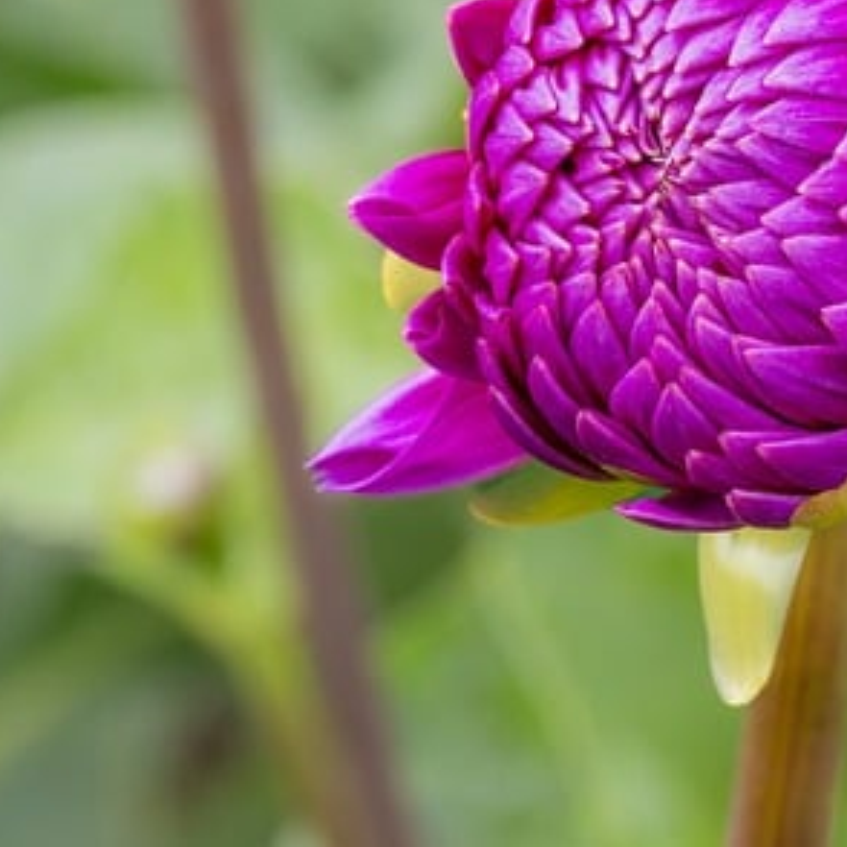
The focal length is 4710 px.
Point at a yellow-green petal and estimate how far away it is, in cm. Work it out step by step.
Pixel: (747, 603)
Edge pixels: (733, 704), (759, 528)
Size in the image = √((759 - 733)² + (704 - 528)²) = 178 px
Actual size ≈ 1.2 cm
Depth = focal length · actual size / size in the image = 4710 · 1.2 / 178 = 31.8 cm
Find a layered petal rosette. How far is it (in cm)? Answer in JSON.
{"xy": [764, 197], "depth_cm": 30.2}
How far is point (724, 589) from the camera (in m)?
0.315
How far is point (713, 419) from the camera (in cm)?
30.0
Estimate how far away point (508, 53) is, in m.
0.312
